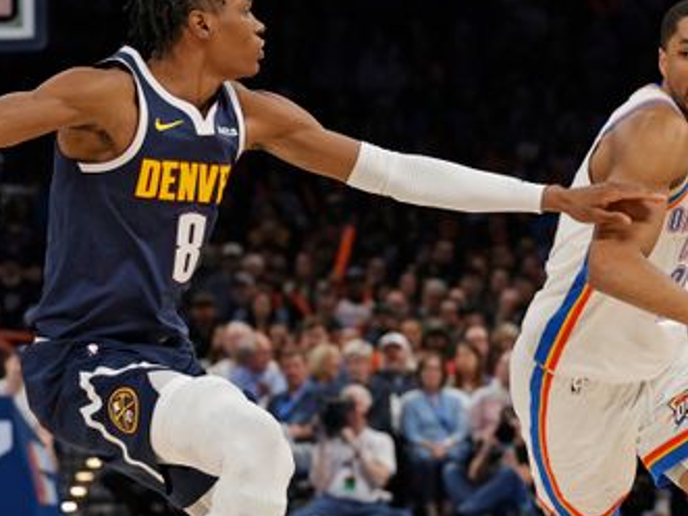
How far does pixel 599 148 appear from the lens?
569 centimetres

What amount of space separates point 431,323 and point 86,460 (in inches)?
103

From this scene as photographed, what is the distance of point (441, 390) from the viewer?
14844mm

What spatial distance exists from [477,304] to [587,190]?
11.8 meters

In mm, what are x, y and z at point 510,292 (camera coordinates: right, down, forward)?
(1240, 255, 16528)

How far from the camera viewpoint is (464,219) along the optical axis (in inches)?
782

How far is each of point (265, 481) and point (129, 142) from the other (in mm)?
898

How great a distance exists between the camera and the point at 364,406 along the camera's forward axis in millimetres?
14404

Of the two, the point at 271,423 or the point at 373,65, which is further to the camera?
the point at 373,65

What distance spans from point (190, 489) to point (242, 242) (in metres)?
15.3

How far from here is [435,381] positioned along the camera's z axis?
14755 mm

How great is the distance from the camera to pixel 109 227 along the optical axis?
17.5ft

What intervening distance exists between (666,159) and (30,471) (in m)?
8.73

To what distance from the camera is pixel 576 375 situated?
5843mm

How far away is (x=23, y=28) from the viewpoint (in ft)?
43.7

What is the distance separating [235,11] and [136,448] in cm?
109

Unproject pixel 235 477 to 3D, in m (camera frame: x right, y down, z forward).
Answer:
(-0.24, 0.49, 4.98)

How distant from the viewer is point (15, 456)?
13.8m

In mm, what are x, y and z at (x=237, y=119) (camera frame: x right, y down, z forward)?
(-260, -339, 5503)
